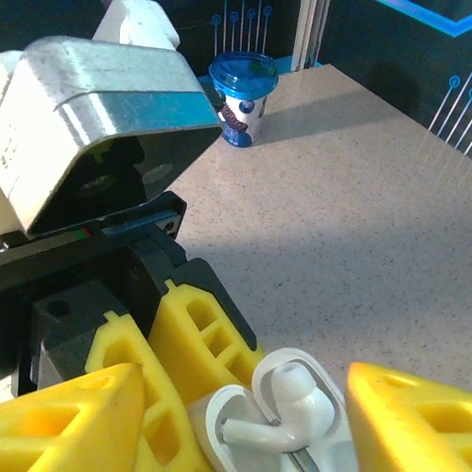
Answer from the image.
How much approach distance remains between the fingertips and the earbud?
6 millimeters.
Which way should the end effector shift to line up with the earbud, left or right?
Right.
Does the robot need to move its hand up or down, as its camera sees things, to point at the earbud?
Down.
